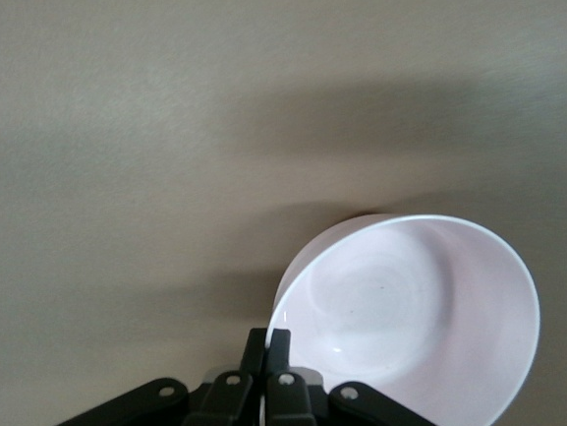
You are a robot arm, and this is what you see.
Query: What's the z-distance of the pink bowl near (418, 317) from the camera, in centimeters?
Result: Around 19.7 centimeters.
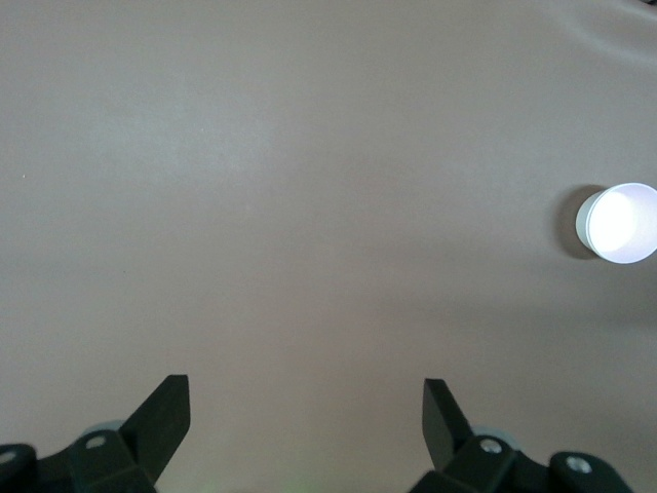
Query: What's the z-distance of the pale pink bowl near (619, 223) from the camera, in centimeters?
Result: Around 61.0 centimeters.
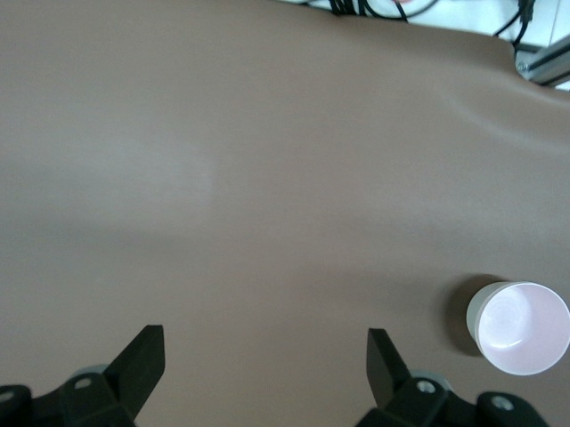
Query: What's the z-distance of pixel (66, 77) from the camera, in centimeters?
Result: Around 46.7 centimeters.
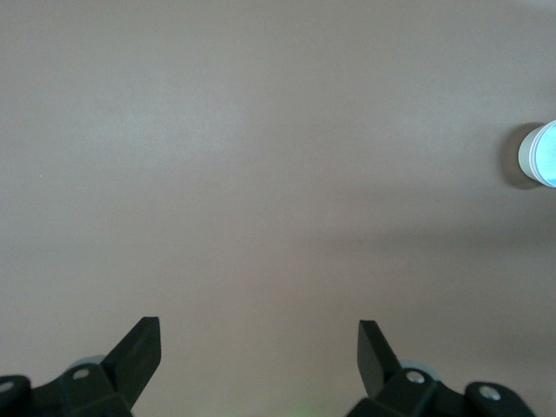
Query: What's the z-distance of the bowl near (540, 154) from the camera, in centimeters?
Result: Around 55.5 centimeters.
